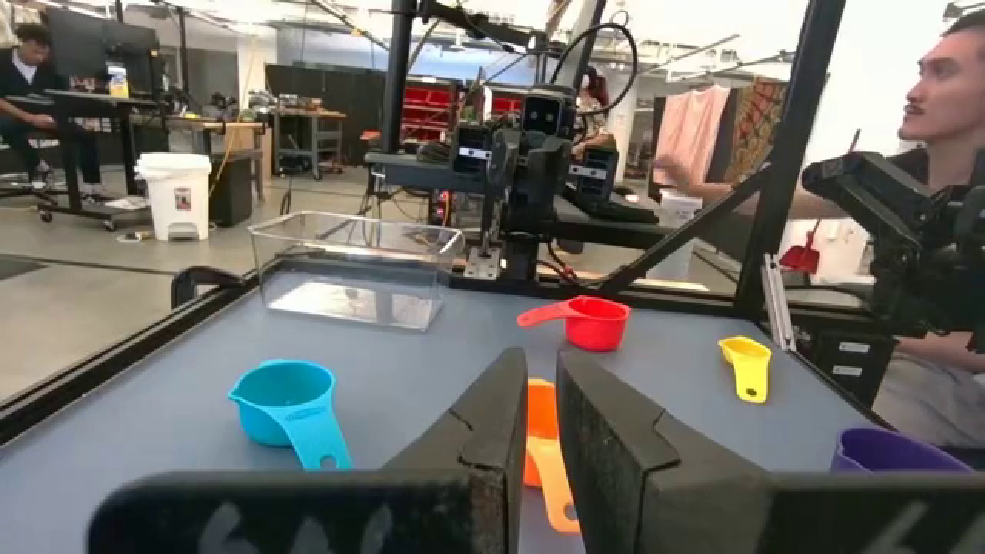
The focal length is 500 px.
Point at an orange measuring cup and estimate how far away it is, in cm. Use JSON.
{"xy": [545, 476], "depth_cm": 33.9}
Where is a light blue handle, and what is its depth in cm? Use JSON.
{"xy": [310, 423], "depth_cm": 34.4}
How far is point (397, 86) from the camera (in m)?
1.198
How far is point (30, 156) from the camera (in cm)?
385.9
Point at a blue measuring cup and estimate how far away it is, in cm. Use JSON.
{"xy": [282, 393], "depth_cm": 40.9}
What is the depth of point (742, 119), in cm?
408.5
